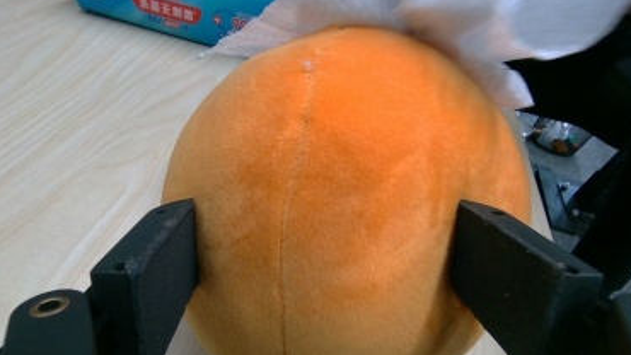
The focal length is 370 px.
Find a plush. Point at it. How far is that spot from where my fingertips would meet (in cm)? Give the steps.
Where the fingertips would meet: pixel (321, 222), depth ~ 11.4 cm
Plush: pixel (341, 142), depth ~ 8.2 cm
Forward = object depth - fingertip depth = 8.2 - 11.4 = -3.2 cm
Right of the fingertips ~ 0.2 cm
Down from the fingertips ~ -2.0 cm
Straight-line distance = sqrt(forward**2 + right**2 + down**2) = sqrt((-3.2)**2 + 0.2**2 + (-2.0)**2) = 3.8 cm
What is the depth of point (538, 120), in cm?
147.3
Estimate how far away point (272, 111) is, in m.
0.087
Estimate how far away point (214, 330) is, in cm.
8.9
